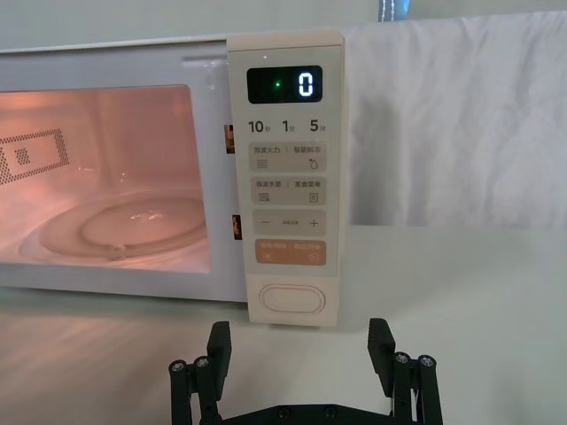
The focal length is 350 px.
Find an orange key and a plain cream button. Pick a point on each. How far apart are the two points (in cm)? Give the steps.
Orange key: at (291, 252), depth: about 29.1 cm
Plain cream button: at (291, 298), depth: about 30.8 cm
Gap in the image plane: about 4.3 cm
Depth gap = 30.8 - 29.1 = 1.7 cm
Straight-line distance = sqrt(gap in the image plane^2 + depth gap^2) = sqrt(4.3^2 + 1.7^2) = 4.6 cm
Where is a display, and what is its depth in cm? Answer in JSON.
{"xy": [283, 86], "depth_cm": 24.3}
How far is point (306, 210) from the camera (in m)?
0.28
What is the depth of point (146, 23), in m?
0.72
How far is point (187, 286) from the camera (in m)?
0.34
